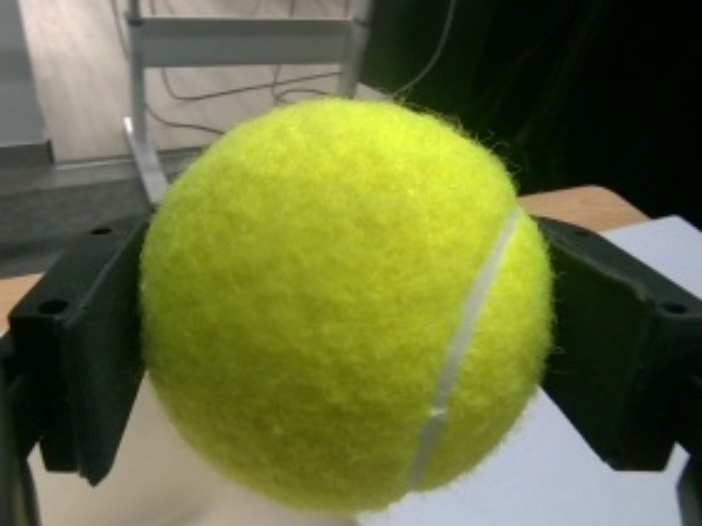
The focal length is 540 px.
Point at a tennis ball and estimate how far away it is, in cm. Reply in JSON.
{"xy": [347, 272], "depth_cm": 7.4}
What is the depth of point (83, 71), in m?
2.16
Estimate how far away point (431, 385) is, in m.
0.08
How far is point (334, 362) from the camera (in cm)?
7.5
